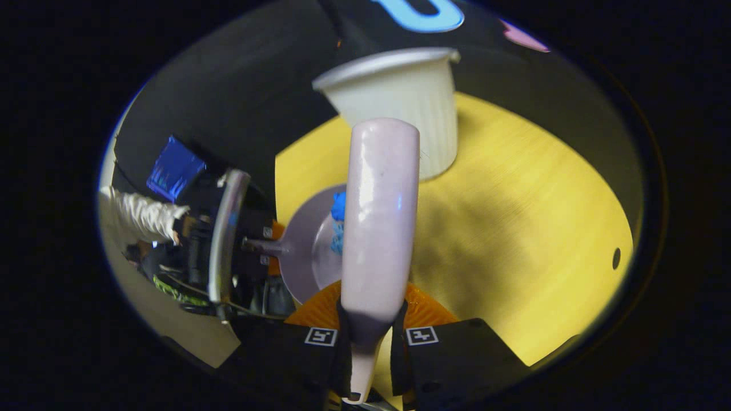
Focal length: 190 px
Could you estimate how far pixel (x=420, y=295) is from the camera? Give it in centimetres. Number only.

10

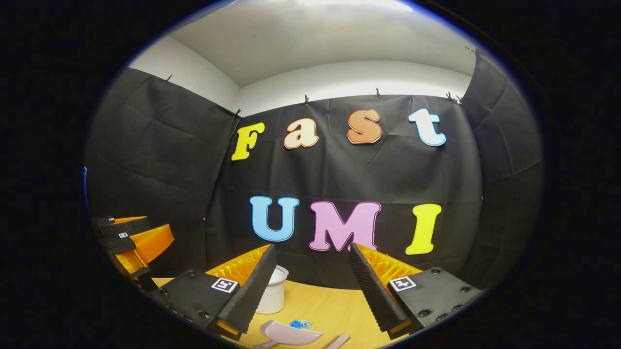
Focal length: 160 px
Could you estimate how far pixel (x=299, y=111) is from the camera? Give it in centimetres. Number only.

103

